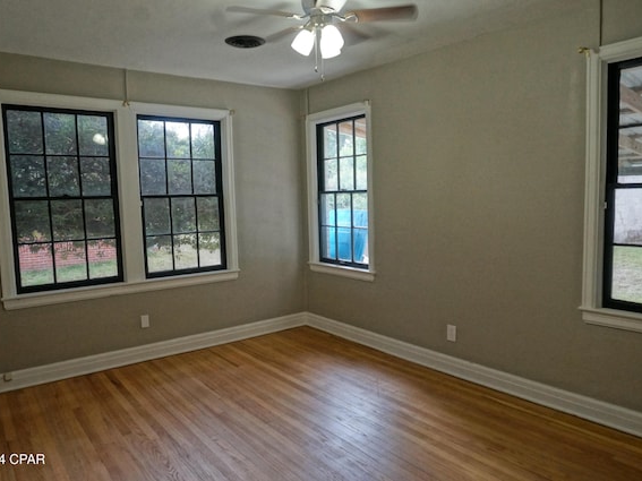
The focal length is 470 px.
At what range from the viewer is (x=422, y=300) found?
4.07 m

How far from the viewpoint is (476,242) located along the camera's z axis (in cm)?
361

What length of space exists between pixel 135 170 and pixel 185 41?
1.32 m

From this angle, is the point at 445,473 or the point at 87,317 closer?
the point at 445,473

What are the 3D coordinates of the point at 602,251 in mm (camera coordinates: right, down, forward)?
(1761, 71, 2932)

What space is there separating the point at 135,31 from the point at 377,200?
239 cm

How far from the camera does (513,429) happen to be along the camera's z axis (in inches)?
115

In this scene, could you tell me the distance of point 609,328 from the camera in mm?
2900

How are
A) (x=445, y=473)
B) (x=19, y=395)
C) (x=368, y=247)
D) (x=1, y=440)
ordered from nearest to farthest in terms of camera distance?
(x=445, y=473), (x=1, y=440), (x=19, y=395), (x=368, y=247)

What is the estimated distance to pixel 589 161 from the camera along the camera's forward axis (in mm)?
2890

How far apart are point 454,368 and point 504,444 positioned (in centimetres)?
107

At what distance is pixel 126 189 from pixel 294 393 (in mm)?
2330

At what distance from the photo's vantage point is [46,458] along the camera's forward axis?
2787 millimetres

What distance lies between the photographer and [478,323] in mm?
3642

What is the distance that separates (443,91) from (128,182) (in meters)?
2.83

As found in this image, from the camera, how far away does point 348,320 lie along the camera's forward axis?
489 centimetres

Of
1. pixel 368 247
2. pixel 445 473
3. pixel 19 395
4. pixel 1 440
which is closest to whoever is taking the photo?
pixel 445 473

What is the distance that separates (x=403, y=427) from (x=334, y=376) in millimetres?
980

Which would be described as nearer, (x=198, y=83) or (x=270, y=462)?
(x=270, y=462)

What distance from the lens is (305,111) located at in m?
5.20

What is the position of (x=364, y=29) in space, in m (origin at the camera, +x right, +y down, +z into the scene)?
(0.31, -1.50, 3.37)

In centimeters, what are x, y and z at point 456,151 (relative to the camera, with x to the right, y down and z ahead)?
(106, -70, 369)

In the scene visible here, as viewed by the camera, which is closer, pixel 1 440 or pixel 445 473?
pixel 445 473
